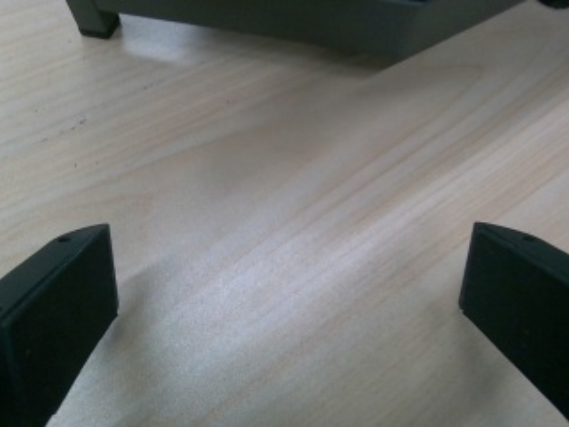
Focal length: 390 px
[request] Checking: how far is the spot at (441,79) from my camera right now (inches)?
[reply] 4.8
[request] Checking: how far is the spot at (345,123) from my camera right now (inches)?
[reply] 4.3
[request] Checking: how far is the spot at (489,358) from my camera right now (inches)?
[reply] 3.3
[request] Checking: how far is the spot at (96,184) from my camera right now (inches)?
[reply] 3.7
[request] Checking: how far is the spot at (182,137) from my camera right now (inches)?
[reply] 4.1
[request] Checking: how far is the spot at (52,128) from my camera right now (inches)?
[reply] 4.0
